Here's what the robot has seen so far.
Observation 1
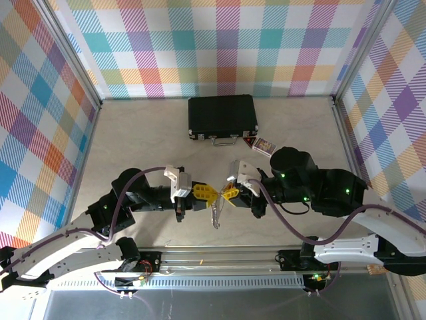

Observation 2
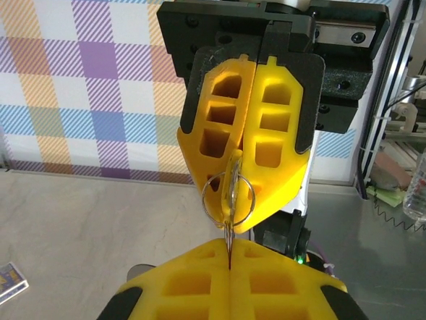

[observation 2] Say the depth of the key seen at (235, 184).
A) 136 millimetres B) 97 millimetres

B

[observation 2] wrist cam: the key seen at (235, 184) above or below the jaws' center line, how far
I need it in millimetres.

up 19 millimetres

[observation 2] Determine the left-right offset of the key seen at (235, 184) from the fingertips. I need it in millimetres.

right 2 millimetres

